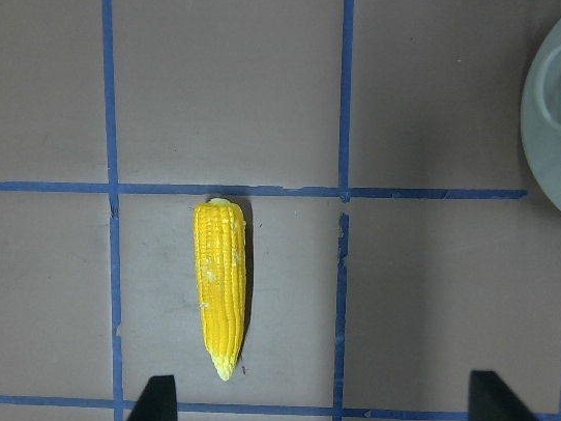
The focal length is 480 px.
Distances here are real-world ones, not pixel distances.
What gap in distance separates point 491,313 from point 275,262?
0.753 ft

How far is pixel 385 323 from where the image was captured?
1.649ft

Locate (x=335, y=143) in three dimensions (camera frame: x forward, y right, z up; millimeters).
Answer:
(482, 56, 67)

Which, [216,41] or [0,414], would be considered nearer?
[216,41]

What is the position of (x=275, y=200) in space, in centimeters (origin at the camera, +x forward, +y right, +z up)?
(49.2, -0.5, 1.0)

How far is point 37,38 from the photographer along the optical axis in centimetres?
48.0

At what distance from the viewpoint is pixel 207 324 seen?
0.466m

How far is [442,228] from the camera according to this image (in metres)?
0.489

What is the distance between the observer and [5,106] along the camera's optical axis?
1.605 ft

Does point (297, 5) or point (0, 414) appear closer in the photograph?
point (297, 5)

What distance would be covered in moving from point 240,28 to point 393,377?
1.286 feet

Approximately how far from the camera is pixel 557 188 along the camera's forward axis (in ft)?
1.388

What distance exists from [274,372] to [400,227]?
0.667 feet

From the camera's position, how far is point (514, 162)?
47.8 cm

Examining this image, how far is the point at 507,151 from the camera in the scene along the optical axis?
477 millimetres

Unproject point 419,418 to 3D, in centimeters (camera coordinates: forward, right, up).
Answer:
(51.4, 14.9, -22.3)

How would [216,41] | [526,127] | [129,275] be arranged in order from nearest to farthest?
1. [526,127]
2. [216,41]
3. [129,275]

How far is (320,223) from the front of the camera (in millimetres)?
493

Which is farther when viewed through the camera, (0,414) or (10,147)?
(0,414)

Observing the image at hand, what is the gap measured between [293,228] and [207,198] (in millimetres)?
94

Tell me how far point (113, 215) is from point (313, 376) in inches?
10.68

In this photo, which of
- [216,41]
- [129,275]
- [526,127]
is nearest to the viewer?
[526,127]

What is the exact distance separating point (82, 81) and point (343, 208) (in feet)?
0.961
